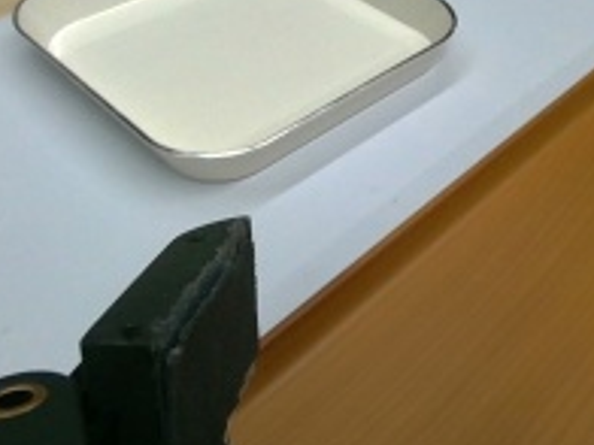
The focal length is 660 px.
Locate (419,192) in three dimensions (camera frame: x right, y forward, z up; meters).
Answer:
(0.046, 0.243, 0.011)

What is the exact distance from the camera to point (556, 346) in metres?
0.189

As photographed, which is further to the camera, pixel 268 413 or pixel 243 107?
pixel 243 107

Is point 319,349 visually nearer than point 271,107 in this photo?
Yes

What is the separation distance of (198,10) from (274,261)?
16.0 cm

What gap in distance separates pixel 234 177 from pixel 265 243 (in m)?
0.032

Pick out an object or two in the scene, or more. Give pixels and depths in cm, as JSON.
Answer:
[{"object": "dish", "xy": [231, 43], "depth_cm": 31.1}]

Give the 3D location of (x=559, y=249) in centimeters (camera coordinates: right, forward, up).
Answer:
(8.9, 21.3, -0.9)

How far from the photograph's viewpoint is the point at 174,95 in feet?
0.942

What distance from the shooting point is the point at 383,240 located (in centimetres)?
20.7

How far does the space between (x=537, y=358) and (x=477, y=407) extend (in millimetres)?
25

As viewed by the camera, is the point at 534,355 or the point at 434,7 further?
the point at 434,7

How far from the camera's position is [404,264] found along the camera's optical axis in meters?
0.212

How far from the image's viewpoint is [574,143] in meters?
0.248

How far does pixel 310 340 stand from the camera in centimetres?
19.5

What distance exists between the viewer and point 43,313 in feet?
0.717

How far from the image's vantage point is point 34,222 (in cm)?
24.4

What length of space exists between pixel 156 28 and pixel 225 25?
3.2 centimetres
